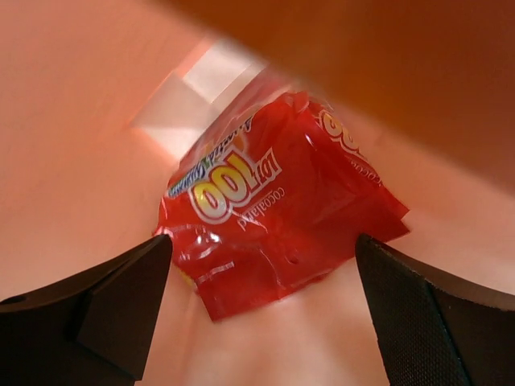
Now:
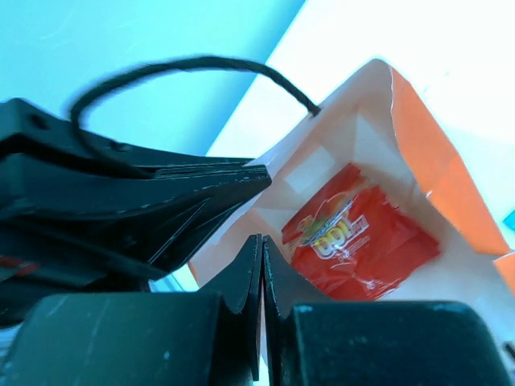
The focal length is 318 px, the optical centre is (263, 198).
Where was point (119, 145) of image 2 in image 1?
moved
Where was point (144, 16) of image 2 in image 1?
out of view
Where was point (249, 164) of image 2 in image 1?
moved
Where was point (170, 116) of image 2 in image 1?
out of view
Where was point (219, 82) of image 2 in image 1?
out of view
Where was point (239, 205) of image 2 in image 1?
moved
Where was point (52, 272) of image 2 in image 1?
moved
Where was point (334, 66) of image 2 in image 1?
out of view
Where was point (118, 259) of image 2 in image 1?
moved
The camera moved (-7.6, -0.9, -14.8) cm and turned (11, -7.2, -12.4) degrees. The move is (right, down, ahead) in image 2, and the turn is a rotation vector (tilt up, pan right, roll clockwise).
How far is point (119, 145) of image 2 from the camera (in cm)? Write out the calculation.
Match in image 1: it moved, so can't triangulate
Estimated depth ~ 14.5 cm
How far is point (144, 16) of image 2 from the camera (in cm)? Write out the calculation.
Match in image 1: out of view, so can't triangulate
Estimated depth ~ 46.6 cm
